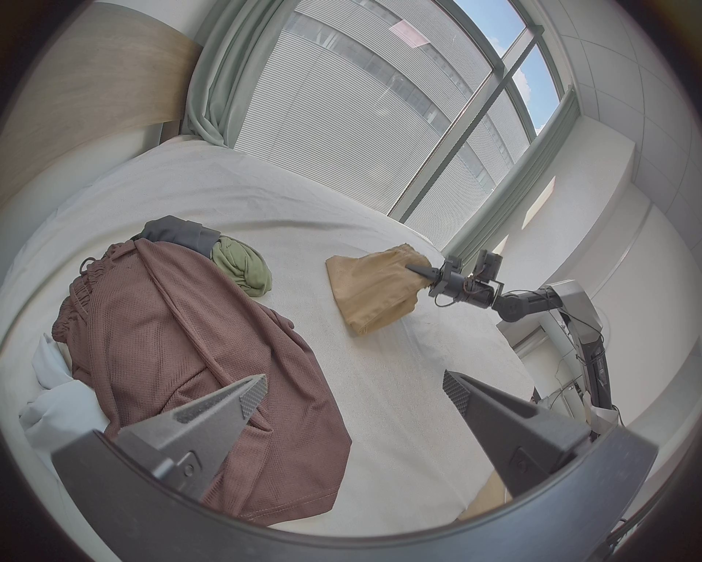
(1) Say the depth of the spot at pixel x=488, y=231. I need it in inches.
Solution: 65.9
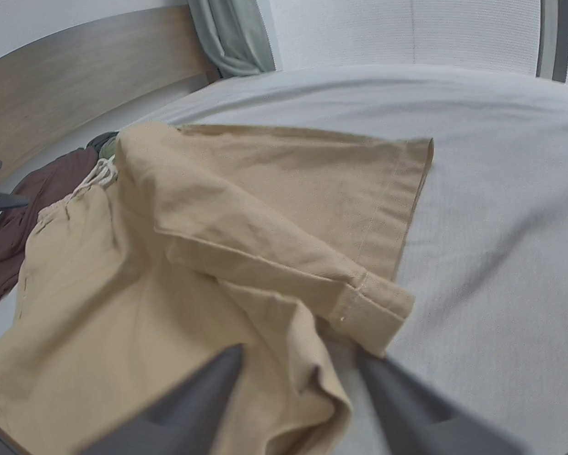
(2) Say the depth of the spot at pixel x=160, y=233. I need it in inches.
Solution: 4.9
